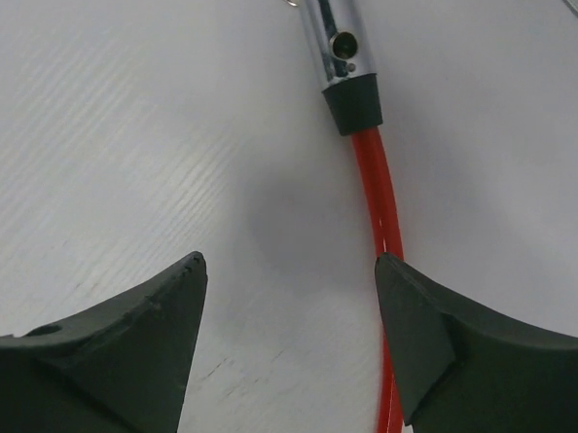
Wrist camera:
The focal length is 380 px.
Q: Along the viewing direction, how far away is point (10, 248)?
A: 7.4 inches
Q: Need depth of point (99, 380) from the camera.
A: 2.7 inches
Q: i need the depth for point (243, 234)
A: 7.3 inches
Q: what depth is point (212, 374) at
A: 7.7 inches
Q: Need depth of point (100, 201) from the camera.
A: 7.2 inches
